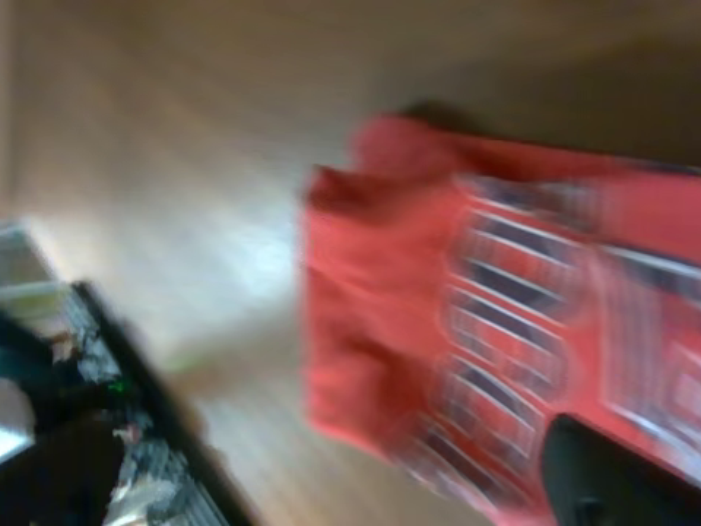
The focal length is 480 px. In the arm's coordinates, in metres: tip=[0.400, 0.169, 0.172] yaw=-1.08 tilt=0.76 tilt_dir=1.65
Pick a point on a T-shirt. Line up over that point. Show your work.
T-shirt: at (546, 282)
Spot straight below the gripper: (543, 312)
Offset right in the image ≈ 0.001 m
Offset up in the image ≈ 0.012 m
Image right, in the arm's axes = (cos(yaw), sin(yaw)) = (cos(-1.08), sin(-1.08)) = (0.471, -0.882)
Image up, in the arm's axes = (-sin(yaw), cos(yaw)) = (0.882, 0.471)
Move = offset right · image right + offset up · image up = 0.001 · (0.471, -0.882) + 0.012 · (0.882, 0.471) = (0.011, 0.005) m
Target = tip + move = (0.400, 0.169) + (0.011, 0.005) = (0.411, 0.174) m
Distance to move = √(0.011² + 0.005²) = 0.012 m
Lined up already (within 0.02 m)? 0.012 < 0.02, so yes
